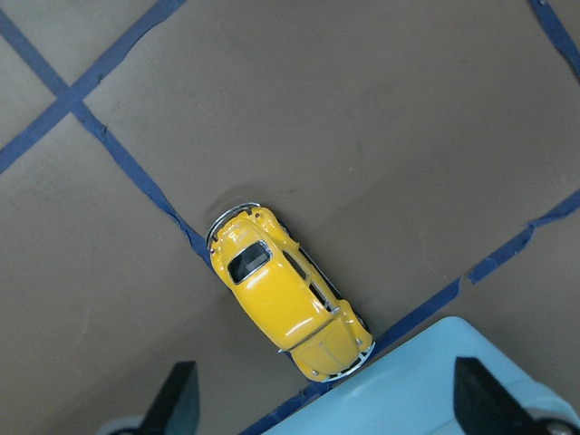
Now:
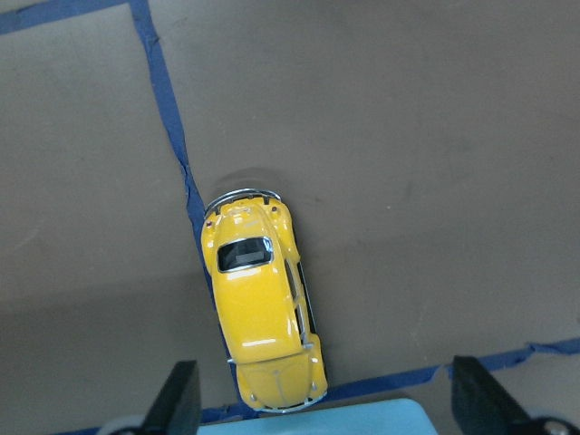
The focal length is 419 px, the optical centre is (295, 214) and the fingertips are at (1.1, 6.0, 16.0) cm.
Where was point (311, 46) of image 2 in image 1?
[224, 73]
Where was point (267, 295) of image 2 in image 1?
[283, 286]
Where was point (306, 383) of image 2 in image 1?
[351, 341]
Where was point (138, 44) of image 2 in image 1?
[93, 139]
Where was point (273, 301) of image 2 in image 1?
[290, 288]
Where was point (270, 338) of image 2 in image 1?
[304, 319]
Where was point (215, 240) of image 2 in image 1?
[223, 262]
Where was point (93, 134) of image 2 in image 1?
[93, 225]
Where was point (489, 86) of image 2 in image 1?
[381, 30]
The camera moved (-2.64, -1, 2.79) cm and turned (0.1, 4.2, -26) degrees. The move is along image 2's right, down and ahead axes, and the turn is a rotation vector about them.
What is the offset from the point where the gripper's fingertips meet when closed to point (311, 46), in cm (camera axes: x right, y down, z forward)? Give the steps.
Match in image 1: (224, 73)
Lens distortion: small
Without the rotation = (224, 73) rotated by (-0.1, -4.2, 26) degrees = (263, 49)
Shift in x = 263 − 311 = -48 px
Pixels from centre = 263 − 295 = -32 px
Depth = (focal length × move right − pixels from centre × move ahead) / shift = (419 × (-2.64) − (-32) × 2.79) / (-48) = (-1106.16 − (-89.28)) / (-48) = -1016.88 / (-48) = 21.2 cm
Right of the camera = (x − centre x) × depth / focal length = (311 − 295) × 21.2 / 419 = 0.8 cm
Down from the camera = (y − centre y) × depth / focal length = (46 − 214) × 21.2 / 419 = -8.5 cm
From the fingertips = (right, down, depth) − fingertips = (0.8, -8.5, 21.2) − (1.1, 6.0, 16.0) = (-0.3, -14.5, 5.2) cm
If I closed now, would that point be between the fingertips? no
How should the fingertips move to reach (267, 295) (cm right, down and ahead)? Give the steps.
Match in image 1: (283, 286)
Lens distortion: small
Without the rotation = (283, 286) rotated by (-0.1, -4.2, 26) degrees = (222, 268)
Shift in x = 222 − 267 = -45 px
Pixels from centre = 222 − 295 = -73 px
Depth = (focal length × move right − pixels from centre × move ahead) / shift = (419 × (-2.64) − (-73) × 2.79) / (-45) = (-1106.16 − (-203.67)) / (-45) = -902.49 / (-45) = 20.1 cm
Right of the camera = (x − centre x) × depth / focal length = (267 − 295) × 20.1 / 419 = -1.3 cm
Down from the camera = (y − centre y) × depth / focal length = (295 − 214) × 20.1 / 419 = 3.9 cm
From the fingertips = (right, down, depth) − fingertips = (-1.3, 3.9, 20.1) − (1.1, 6.0, 16.0) = (-2.4, -2.1, 4.1) cm
If I closed now, would that point be between the fingertips? no
